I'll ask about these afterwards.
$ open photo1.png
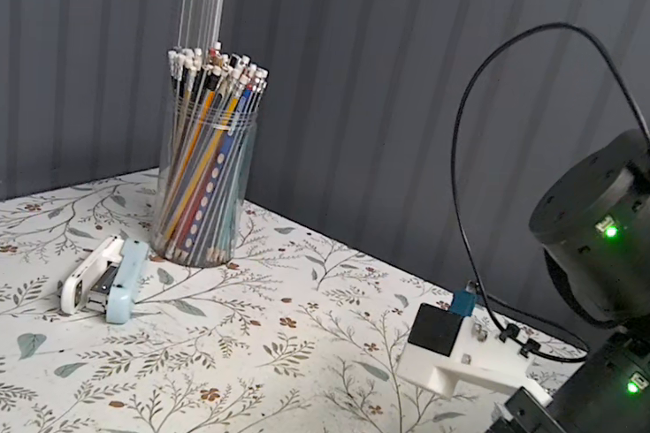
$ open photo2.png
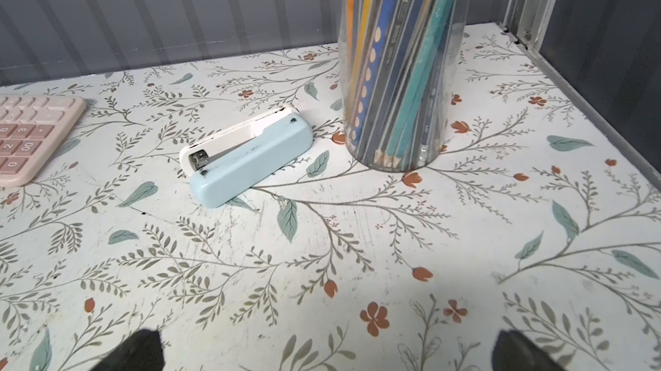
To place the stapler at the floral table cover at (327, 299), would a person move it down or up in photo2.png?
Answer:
down
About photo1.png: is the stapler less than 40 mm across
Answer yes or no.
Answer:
no
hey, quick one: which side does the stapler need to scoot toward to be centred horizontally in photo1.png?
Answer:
right
